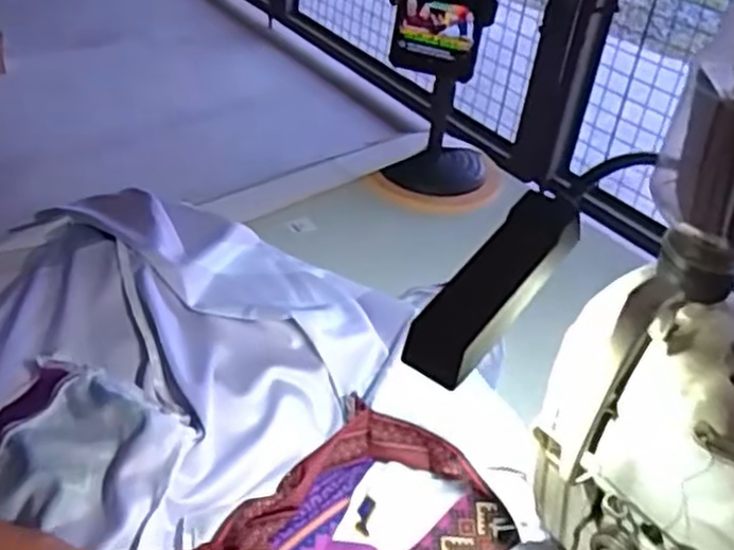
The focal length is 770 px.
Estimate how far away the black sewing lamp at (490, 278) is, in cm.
27.9
